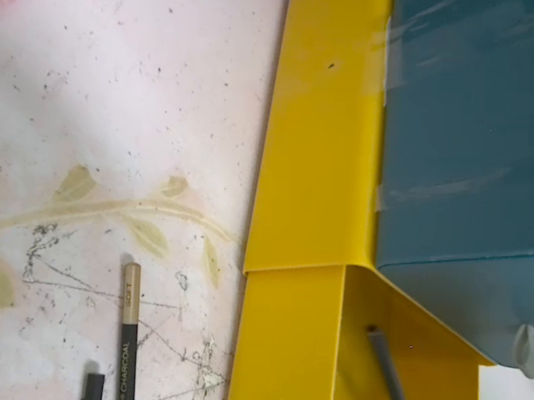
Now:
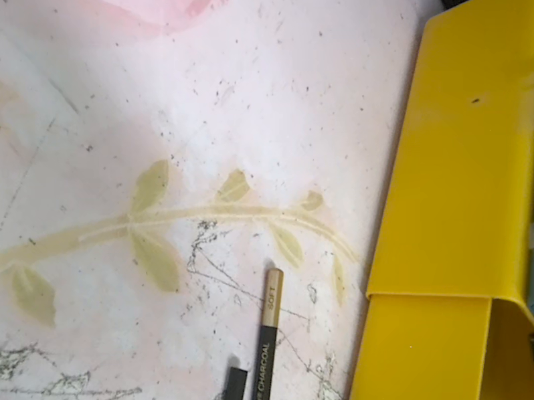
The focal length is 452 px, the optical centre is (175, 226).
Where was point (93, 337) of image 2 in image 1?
out of view
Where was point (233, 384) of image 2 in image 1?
[91, 390]
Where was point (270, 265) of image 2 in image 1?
[127, 261]
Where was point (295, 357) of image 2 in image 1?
[167, 349]
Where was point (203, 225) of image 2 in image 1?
[40, 230]
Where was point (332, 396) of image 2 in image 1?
[213, 380]
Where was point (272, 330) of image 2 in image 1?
[132, 327]
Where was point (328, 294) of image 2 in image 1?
[200, 279]
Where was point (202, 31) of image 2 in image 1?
[19, 20]
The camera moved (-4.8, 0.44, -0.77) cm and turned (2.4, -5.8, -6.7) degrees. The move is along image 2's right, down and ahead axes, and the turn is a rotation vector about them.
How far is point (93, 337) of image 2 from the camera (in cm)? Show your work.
In image 1: out of view, so can't triangulate
Depth ≈ 15.9 cm
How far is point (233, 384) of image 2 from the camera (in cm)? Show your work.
In image 1: (91, 390)
Lens distortion: small, but non-square pixels can throw off triangulation
Depth ≈ 19.0 cm
